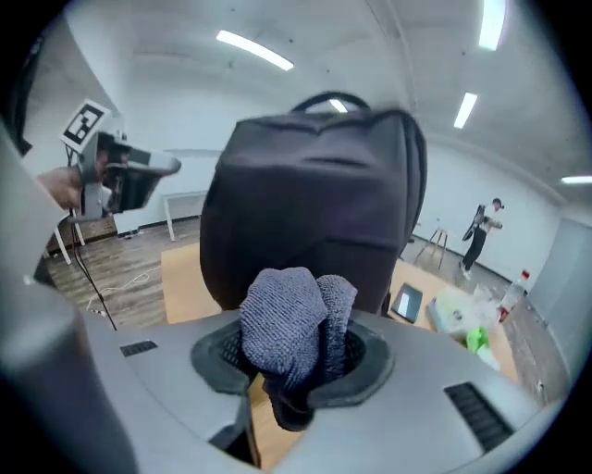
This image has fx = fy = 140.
[INFO] viewer distance to pixel column 401, row 309: 31.0 cm
[INFO] pixel column 380, row 219-to-pixel column 212, row 155 depth gap: 244.2 cm
[INFO] more distant: pixel column 207, row 255 or pixel column 320, row 180: pixel column 207, row 255
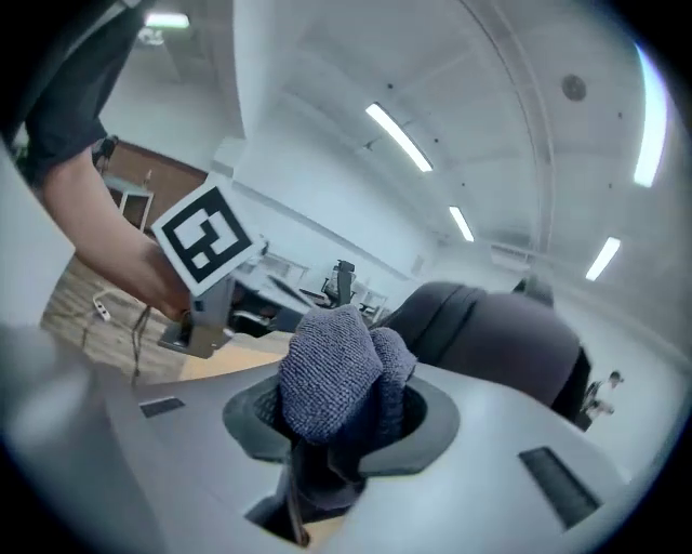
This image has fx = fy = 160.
[INFO] viewer distance to pixel column 394, row 294: 475.3 cm
[INFO] more distant: pixel column 297, row 227 or pixel column 458, row 233: pixel column 458, row 233
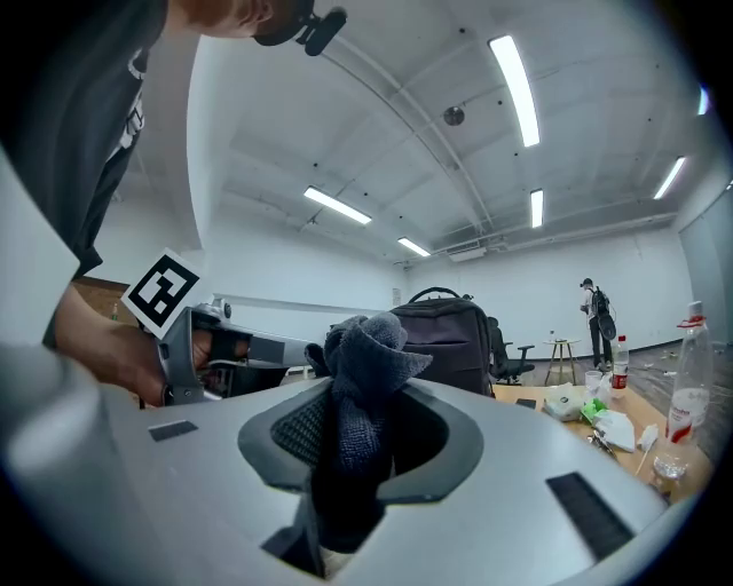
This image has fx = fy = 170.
[INFO] viewer distance to pixel column 473, row 204: 317.4 cm
[INFO] more distant: the cloth at column 361, row 394 or the backpack at column 444, row 341: the backpack
